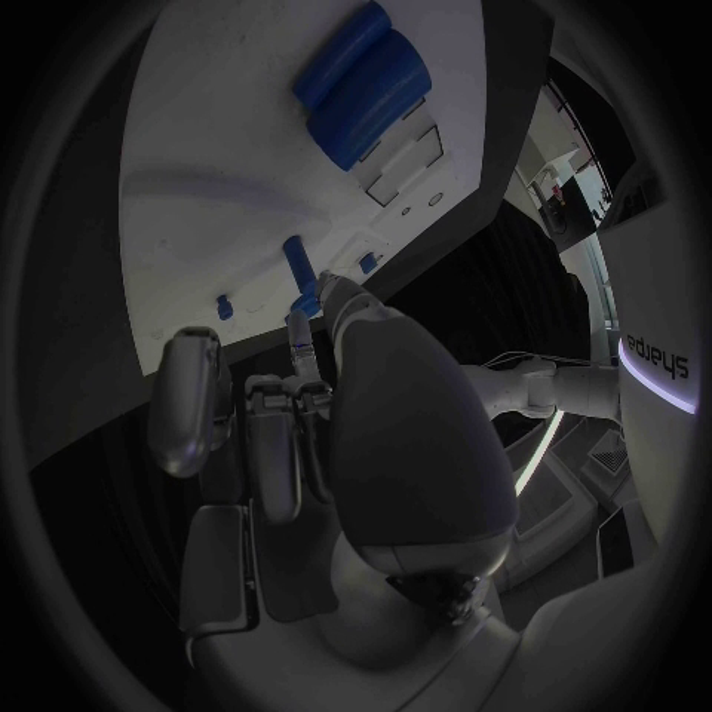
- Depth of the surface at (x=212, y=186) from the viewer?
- about 3.0 inches
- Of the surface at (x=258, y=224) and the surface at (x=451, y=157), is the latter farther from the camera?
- yes
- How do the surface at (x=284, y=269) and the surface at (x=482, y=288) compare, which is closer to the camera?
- the surface at (x=284, y=269)
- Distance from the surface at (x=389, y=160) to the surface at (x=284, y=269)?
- about 4.7 inches
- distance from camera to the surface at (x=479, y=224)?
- about 19.6 inches
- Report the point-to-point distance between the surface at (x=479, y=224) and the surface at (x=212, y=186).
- about 27.0 inches
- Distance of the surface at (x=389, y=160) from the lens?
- about 4.6 inches
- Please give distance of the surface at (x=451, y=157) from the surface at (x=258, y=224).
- about 8.0 inches
